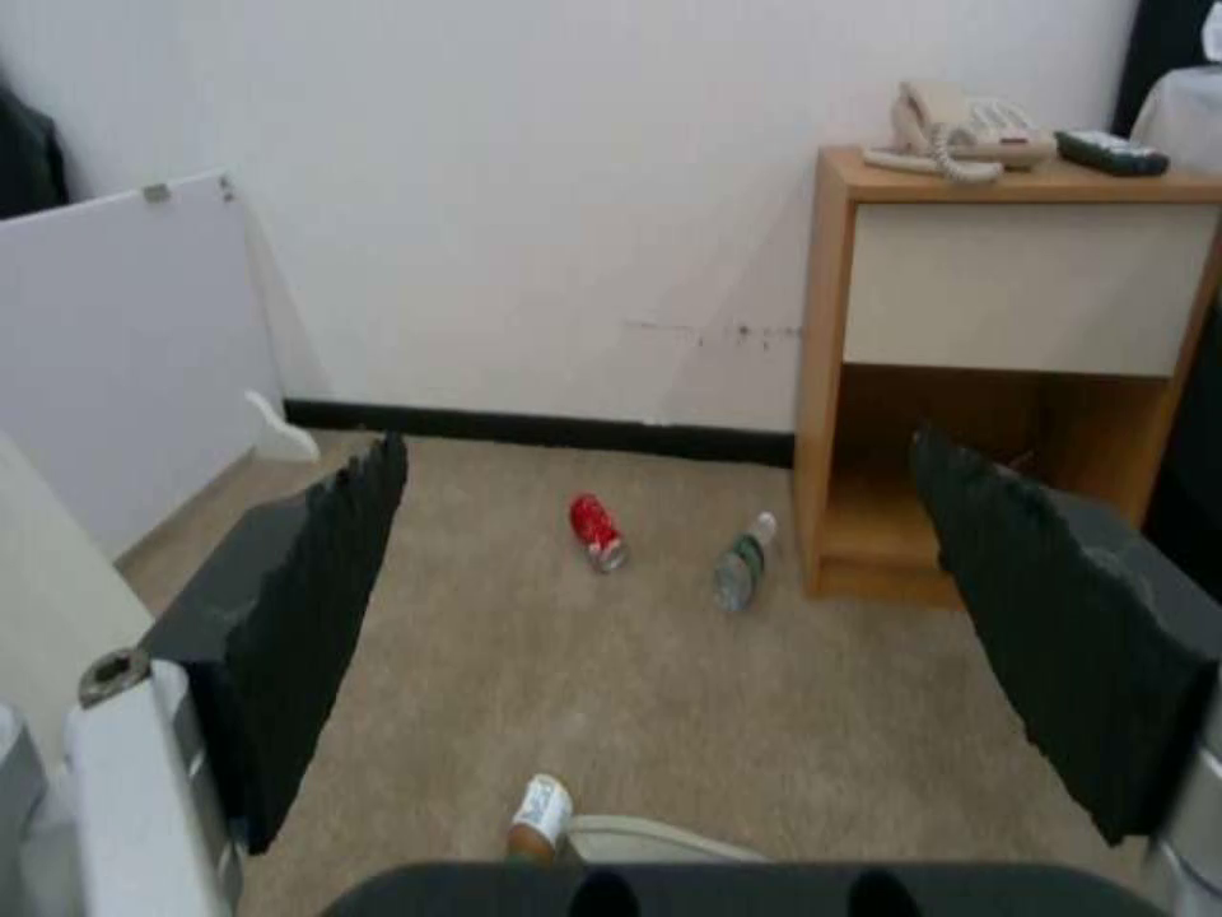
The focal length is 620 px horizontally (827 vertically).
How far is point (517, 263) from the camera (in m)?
1.17
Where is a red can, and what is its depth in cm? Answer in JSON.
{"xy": [595, 530], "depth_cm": 99.6}
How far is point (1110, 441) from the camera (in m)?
0.83
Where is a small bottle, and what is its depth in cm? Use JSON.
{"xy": [742, 568], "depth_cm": 91.0}
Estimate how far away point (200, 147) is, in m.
1.20
